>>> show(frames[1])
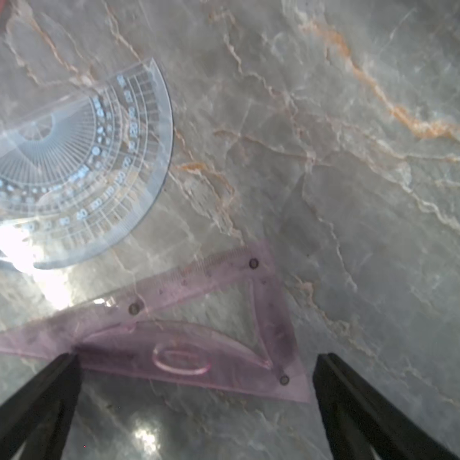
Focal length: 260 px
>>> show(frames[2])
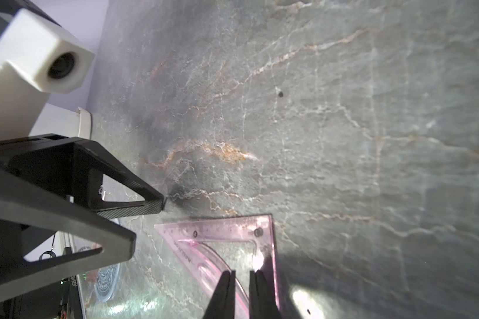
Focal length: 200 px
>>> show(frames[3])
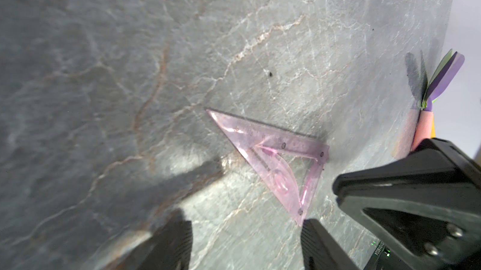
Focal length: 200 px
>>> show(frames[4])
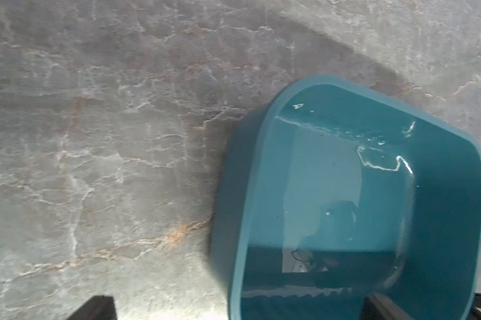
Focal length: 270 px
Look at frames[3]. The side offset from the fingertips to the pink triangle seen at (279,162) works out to 2.5 centimeters right.
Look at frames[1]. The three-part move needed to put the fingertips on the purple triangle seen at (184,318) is 0.5 centimeters left, 0.8 centimeters up and 1.6 centimeters forward.
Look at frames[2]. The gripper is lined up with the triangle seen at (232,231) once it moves 0.6 centimeters left and 0.4 centimeters up.
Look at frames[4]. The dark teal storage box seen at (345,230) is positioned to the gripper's right.
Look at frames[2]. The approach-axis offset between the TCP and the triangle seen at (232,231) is 2.9 centimeters.
